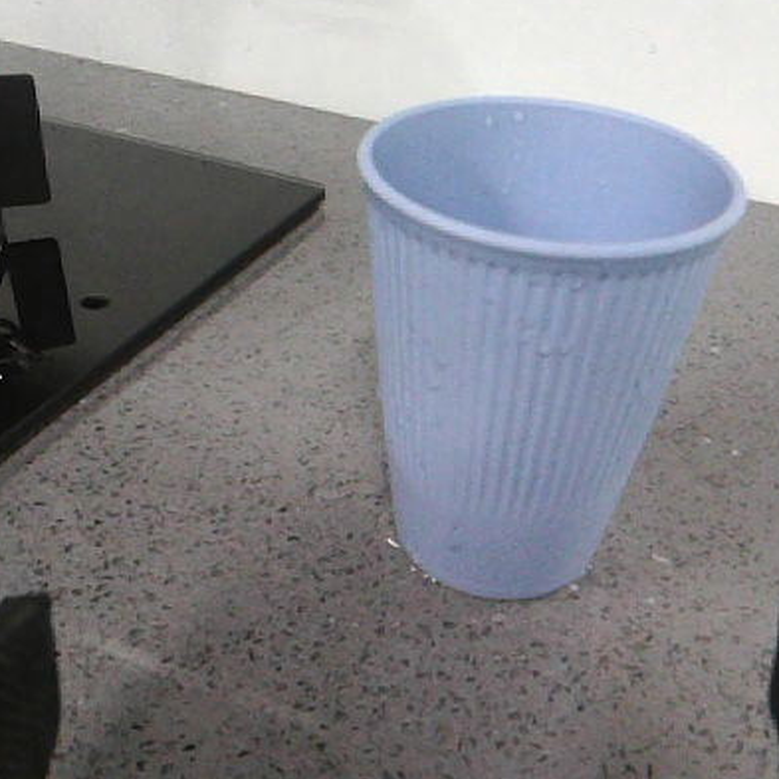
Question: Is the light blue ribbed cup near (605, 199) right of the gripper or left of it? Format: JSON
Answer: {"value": "right"}

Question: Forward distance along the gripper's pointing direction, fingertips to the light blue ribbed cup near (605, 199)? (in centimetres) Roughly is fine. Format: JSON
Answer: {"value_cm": 13}

